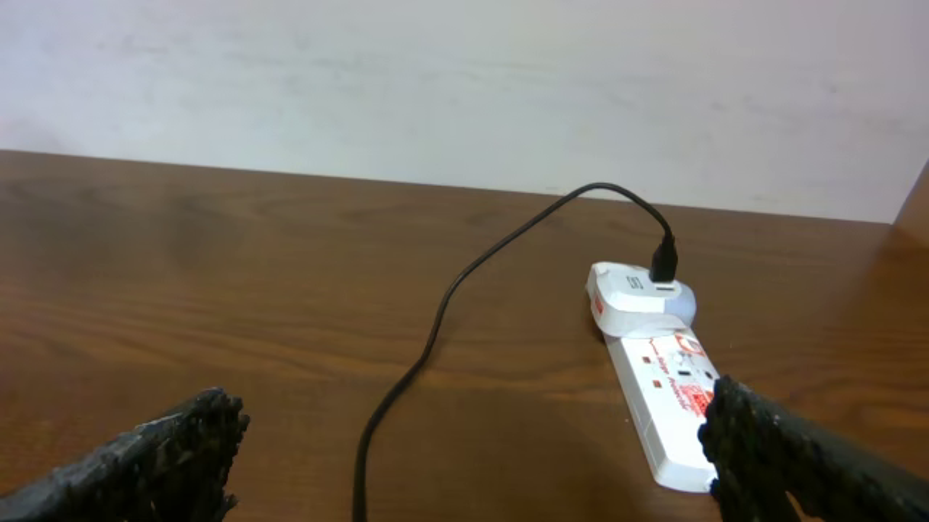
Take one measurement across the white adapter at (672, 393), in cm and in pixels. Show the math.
Real size: about 15.6 cm
Endpoints: (630, 265), (705, 491)
Apparent size = sqrt((705 - 630)^2 + (491 - 265)^2) = 238 px
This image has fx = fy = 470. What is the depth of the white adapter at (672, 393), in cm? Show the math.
Depth = focal length * real size / apparent size = 470 * 15.6 / 238 = 30.8 cm
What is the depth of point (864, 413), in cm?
32.7
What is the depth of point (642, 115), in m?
0.564
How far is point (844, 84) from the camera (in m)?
0.540
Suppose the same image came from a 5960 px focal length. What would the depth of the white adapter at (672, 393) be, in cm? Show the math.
Depth = focal length * real size / apparent size = 5960 * 15.6 / 238 = 390.7 cm
